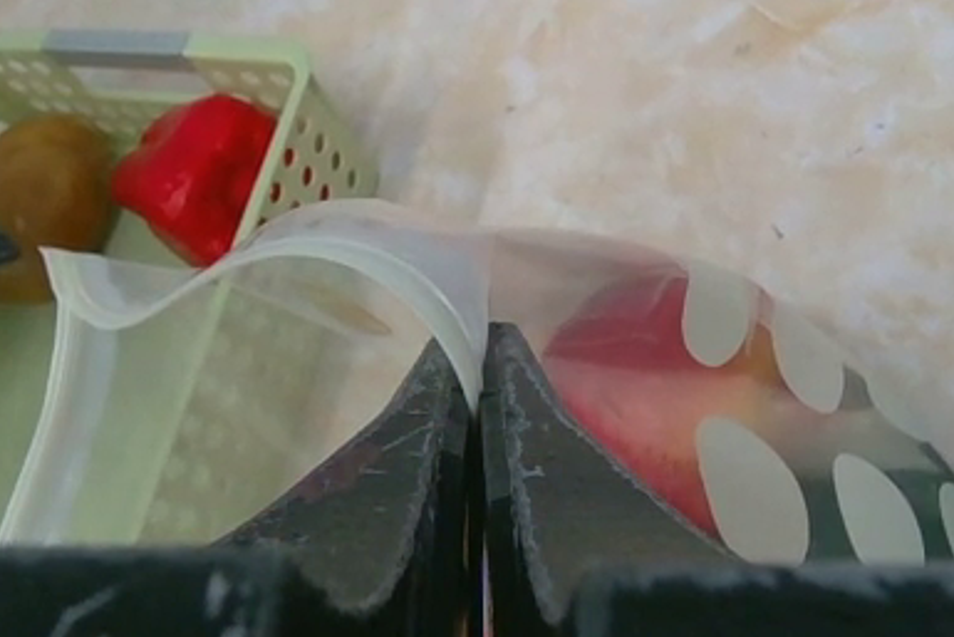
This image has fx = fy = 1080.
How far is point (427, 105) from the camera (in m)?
0.48
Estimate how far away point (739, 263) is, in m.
0.40
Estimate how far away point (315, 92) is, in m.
0.41
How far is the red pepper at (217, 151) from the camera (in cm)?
42.1
